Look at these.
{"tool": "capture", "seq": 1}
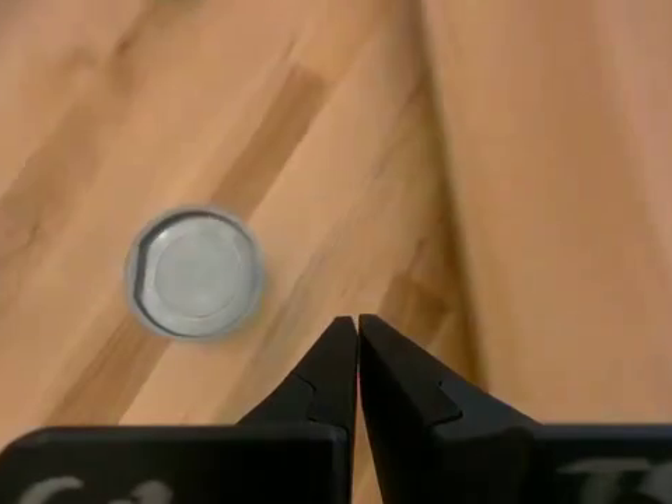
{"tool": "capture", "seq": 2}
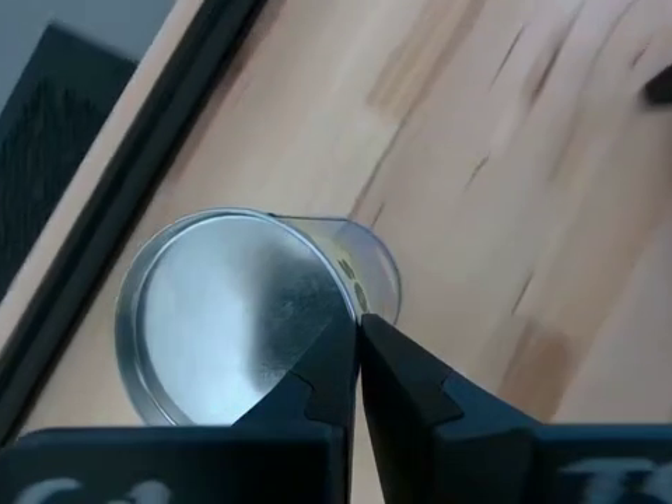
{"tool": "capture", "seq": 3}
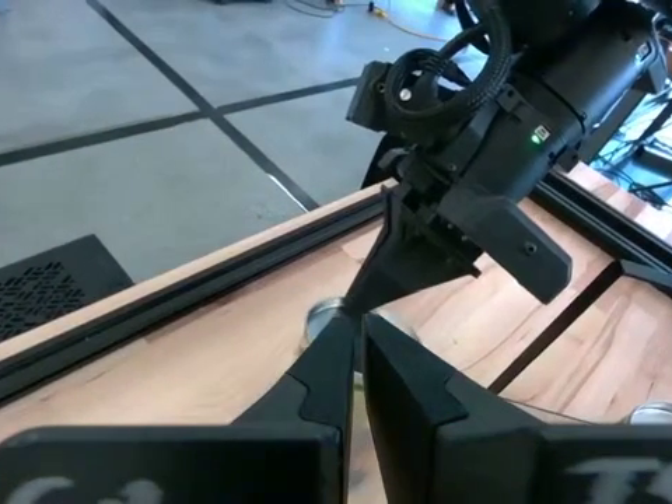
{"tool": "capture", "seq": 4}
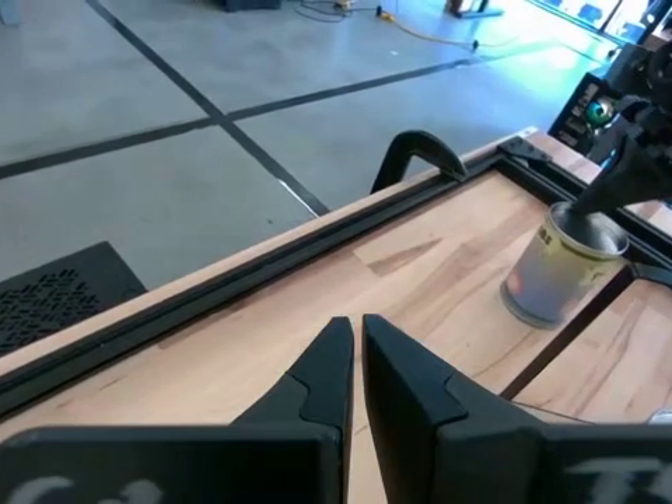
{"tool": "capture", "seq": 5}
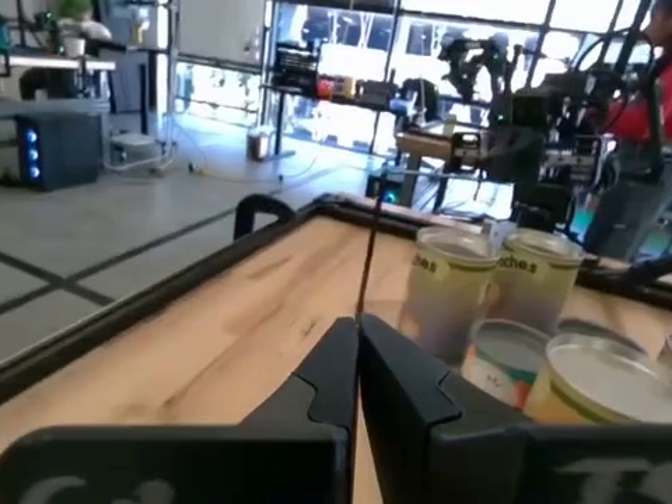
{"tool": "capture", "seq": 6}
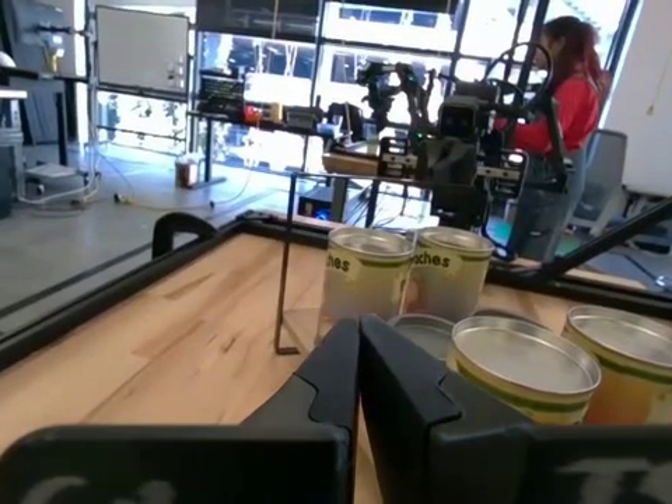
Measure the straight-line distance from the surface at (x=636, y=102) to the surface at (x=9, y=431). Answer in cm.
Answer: The surface at (x=636, y=102) and the surface at (x=9, y=431) are 447.2 centimetres apart.
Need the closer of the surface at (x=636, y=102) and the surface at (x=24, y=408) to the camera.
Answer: Between the surface at (x=636, y=102) and the surface at (x=24, y=408), the one closer to the camera is the surface at (x=24, y=408).
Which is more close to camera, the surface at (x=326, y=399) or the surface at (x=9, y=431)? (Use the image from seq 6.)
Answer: Looking at the surface at (x=326, y=399) and the surface at (x=9, y=431), the camera sits closer to the surface at (x=326, y=399).
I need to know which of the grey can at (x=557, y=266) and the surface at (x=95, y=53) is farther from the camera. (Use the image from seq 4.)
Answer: Between the grey can at (x=557, y=266) and the surface at (x=95, y=53), the one lying at greater depth is the surface at (x=95, y=53).
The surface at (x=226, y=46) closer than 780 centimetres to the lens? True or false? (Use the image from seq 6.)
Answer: True.
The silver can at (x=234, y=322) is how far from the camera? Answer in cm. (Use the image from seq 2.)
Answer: The distance from the camera to the silver can at (x=234, y=322) is 12.0 centimetres.
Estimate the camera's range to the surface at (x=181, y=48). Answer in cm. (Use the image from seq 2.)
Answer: The z-distance from the camera to the surface at (x=181, y=48) is 22.4 centimetres.
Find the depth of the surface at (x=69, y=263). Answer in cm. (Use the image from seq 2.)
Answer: Along the camera's viewing axis, the surface at (x=69, y=263) is 22.1 centimetres out.
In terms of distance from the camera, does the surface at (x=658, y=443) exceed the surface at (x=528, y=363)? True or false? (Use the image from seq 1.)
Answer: False.
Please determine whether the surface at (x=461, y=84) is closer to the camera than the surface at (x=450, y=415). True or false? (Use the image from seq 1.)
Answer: False.
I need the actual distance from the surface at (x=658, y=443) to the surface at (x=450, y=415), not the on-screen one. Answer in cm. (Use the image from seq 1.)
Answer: Straight-line distance, the surface at (x=658, y=443) to the surface at (x=450, y=415): 2.8 centimetres.
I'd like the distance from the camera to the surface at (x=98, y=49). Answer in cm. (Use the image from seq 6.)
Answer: The camera sees the surface at (x=98, y=49) at a depth of 418.7 centimetres.
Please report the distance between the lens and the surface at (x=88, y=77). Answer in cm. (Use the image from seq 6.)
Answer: Seen from the camera, the surface at (x=88, y=77) lies at a depth of 411.0 centimetres.
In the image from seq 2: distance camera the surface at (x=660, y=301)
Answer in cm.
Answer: Measured from the camera, the surface at (x=660, y=301) is 21.9 centimetres away.
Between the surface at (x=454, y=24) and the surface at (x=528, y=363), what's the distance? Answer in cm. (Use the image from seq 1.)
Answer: From the surface at (x=454, y=24) to the surface at (x=528, y=363) it is 19.0 centimetres.
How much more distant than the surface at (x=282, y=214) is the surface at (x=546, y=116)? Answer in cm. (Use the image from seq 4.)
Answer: The range offset of the surface at (x=546, y=116) beyond the surface at (x=282, y=214) is 127.1 centimetres.
